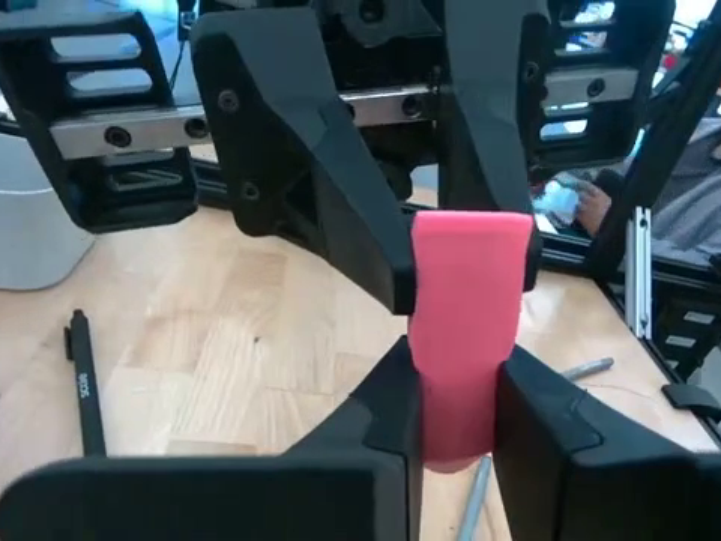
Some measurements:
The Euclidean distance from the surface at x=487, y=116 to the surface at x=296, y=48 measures 4.6 cm.
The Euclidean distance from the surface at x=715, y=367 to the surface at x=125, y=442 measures 249.3 cm.
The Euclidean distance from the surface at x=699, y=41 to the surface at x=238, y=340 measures 49.9 cm.
